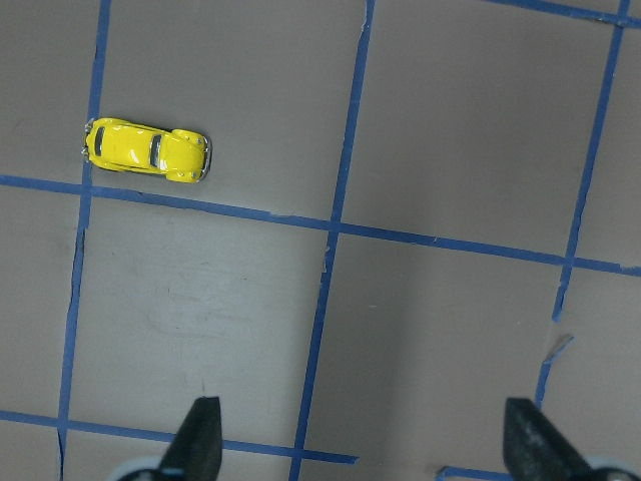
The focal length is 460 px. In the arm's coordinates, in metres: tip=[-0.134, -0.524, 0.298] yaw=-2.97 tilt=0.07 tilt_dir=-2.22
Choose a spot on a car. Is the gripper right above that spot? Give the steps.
Car: at (118, 145)
Going straight down, the gripper lands at: (322, 279)
Offset right in the image: about -0.180 m
Offset up in the image: about 0.130 m
Image right, in the arm's axes = (cos(yaw), sin(yaw)) = (cos(-2.97), sin(-2.97)) = (-0.985, -0.171)
Image up, in the arm's axes = (-sin(yaw), cos(yaw)) = (0.171, -0.985)
Move = offset right * image right + offset up * image up = -0.180 * (-0.985, -0.171) + 0.130 * (0.171, -0.985) = (0.200, -0.097) m
New position = tip + move = (-0.134, -0.524) + (0.200, -0.097) = (0.066, -0.621) m
Length of the move = sqrt(0.200^2 + (-0.097)^2) = 0.222 m
Lined up (within 0.02 m)? 0.222 >= 0.02, so no
